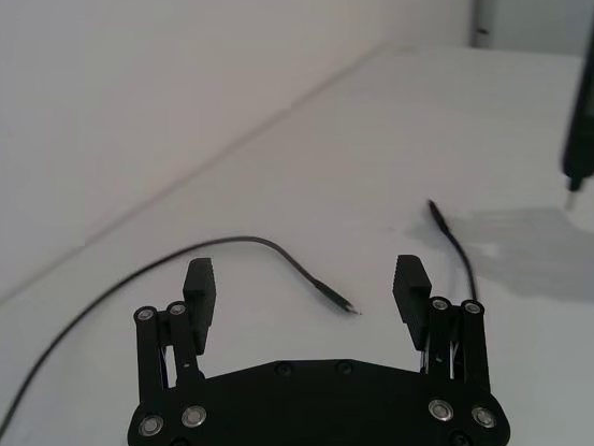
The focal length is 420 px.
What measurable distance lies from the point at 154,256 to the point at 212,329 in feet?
0.37

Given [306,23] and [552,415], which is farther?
[306,23]

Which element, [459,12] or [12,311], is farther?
[459,12]

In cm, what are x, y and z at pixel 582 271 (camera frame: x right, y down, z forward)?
(22.6, 3.8, 33.5)

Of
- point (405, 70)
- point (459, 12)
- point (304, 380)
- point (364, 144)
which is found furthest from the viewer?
point (459, 12)

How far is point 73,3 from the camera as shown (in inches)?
13.35

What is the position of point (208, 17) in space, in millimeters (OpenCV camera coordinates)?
(-94, -220, 452)

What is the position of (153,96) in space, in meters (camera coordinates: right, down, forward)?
(-0.146, -0.128, 0.426)

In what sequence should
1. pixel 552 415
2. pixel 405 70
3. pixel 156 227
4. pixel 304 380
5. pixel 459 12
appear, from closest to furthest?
pixel 304 380, pixel 552 415, pixel 156 227, pixel 405 70, pixel 459 12

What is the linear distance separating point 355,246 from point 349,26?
17.23 inches

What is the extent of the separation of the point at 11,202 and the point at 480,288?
1.275 feet

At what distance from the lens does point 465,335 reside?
0.442 ft

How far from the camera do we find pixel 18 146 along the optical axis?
339 millimetres

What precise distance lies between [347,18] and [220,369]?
564mm

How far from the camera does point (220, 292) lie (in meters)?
0.34

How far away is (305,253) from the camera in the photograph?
0.37 m

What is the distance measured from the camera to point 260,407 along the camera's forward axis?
0.10 m

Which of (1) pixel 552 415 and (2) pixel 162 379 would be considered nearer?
(2) pixel 162 379

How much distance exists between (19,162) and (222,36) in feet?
0.83

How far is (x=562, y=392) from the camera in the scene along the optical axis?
26.0cm

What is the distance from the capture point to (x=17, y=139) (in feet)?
1.10

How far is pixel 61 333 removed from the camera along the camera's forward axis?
0.33m

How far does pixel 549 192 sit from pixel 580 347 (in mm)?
183
